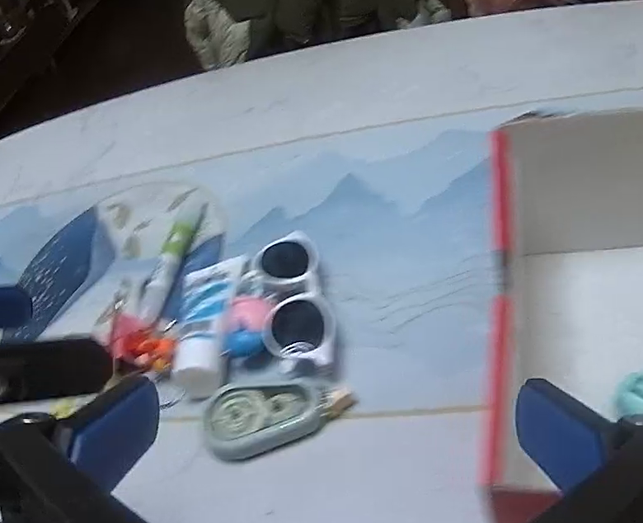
What's the range from the camera to the surface at (13, 462), in inches?
=> That's 3.0 inches.
Distance of the surface at (226, 452) from the lens, in inches?
=> 14.4 inches from the camera.
Guess how far the surface at (296, 27) is from the lens. Answer in inches.
=> Approximately 54.0 inches.
Give the range difference of the surface at (242, 212) relative to the surface at (420, 369). Answer in inches.
=> It's 6.4 inches farther away.
Distance, the surface at (242, 212) to the surface at (420, 369), in inches?
=> Approximately 9.3 inches.
